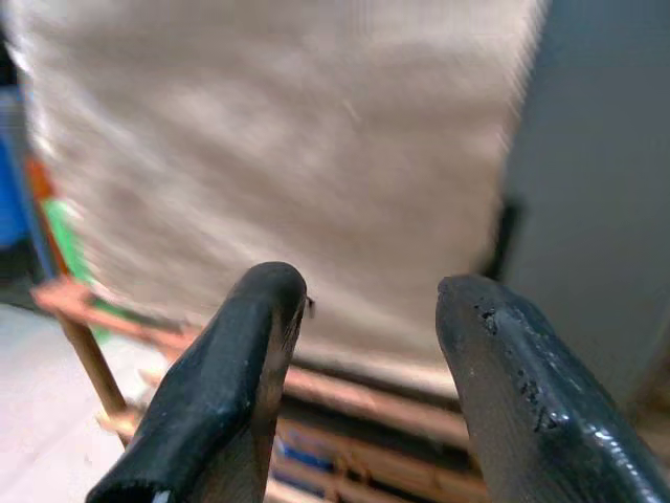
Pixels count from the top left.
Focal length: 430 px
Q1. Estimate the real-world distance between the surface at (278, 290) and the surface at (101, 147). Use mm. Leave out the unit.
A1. 284

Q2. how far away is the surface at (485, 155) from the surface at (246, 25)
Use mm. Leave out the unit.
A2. 133

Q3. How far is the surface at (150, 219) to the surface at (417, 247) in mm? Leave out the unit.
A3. 202

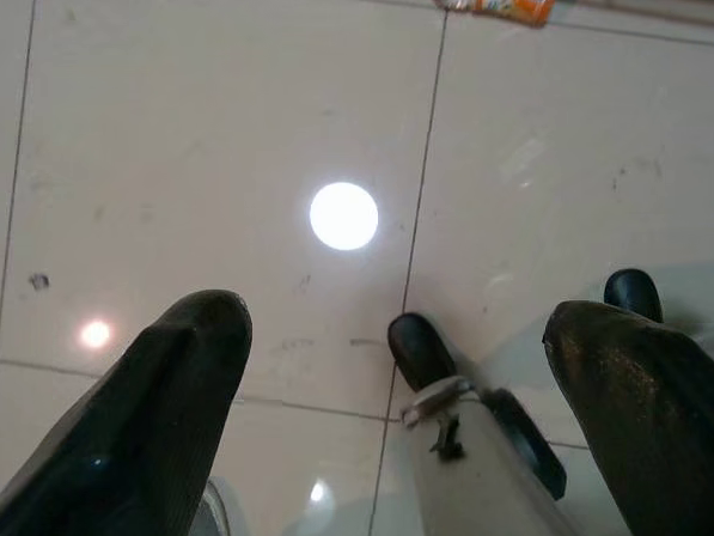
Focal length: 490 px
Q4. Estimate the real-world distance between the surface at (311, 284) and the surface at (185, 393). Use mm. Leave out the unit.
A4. 613

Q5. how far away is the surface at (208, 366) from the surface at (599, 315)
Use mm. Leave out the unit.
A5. 70

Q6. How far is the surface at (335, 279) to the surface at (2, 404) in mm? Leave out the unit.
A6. 509

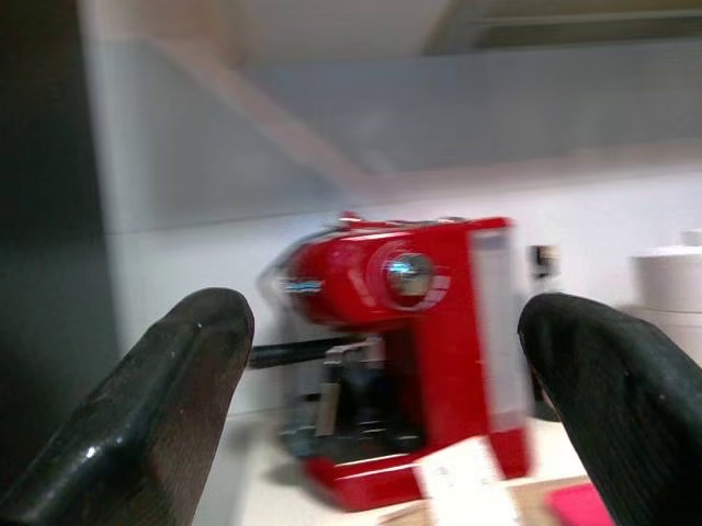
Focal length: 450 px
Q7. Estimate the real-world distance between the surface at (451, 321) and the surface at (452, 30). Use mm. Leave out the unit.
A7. 485

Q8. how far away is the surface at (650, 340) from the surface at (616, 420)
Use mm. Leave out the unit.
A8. 13

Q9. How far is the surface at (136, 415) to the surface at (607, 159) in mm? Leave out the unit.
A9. 918

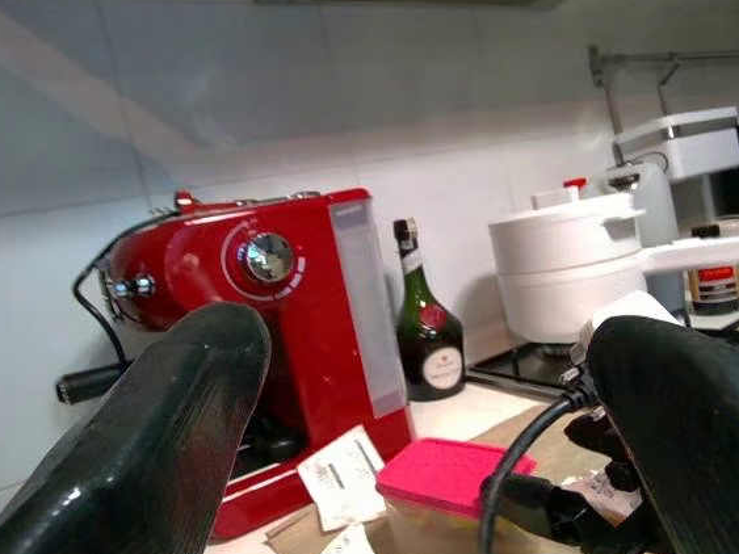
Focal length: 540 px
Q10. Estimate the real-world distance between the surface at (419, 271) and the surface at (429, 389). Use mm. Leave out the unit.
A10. 152

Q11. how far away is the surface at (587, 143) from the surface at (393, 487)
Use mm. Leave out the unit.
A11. 838

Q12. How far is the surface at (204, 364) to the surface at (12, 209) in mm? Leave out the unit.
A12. 610

